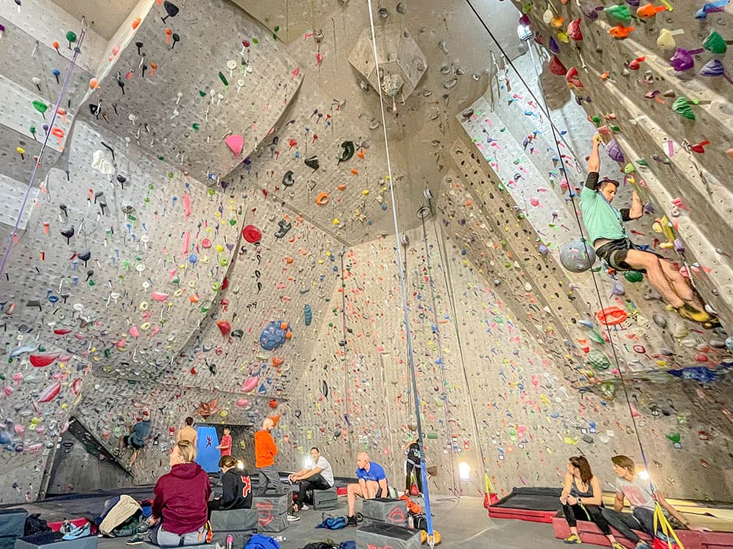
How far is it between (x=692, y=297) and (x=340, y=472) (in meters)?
6.02

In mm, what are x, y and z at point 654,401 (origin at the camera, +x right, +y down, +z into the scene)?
(3262, 1440, 4632)

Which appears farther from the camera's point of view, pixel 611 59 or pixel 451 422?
pixel 451 422

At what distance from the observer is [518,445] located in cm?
557

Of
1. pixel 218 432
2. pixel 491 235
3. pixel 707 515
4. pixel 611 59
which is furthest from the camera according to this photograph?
pixel 218 432

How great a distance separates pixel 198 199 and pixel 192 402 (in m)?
3.18

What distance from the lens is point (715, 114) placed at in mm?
1805

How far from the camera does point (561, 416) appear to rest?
528cm

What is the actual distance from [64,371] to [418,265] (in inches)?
196

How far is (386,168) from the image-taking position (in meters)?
6.00

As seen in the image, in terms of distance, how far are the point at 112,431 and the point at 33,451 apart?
0.89 m

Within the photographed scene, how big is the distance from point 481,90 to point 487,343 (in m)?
3.45

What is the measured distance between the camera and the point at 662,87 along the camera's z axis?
6.59 ft

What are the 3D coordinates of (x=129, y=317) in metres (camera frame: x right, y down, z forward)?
(-2.93, 0.53, 5.04)

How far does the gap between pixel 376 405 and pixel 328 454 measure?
1.34 meters

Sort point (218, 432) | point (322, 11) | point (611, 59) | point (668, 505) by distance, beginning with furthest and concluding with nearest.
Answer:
point (218, 432) → point (322, 11) → point (668, 505) → point (611, 59)

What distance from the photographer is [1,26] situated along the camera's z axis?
11.1ft

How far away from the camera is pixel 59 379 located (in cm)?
475

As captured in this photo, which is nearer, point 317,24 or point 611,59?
point 611,59

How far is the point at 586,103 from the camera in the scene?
9.56ft

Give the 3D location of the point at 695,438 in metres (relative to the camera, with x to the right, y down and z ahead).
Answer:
(3.63, 1.80, 4.51)

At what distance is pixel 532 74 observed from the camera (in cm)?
423

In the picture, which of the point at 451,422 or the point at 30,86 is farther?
the point at 451,422
